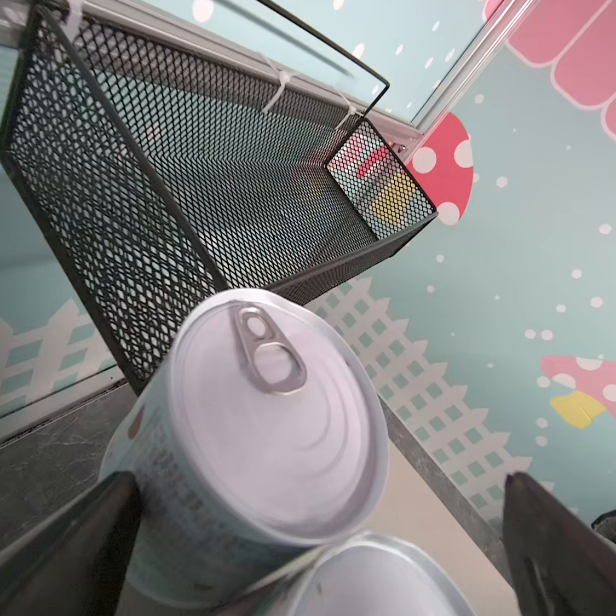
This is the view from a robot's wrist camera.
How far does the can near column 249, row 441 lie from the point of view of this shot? 9 cm
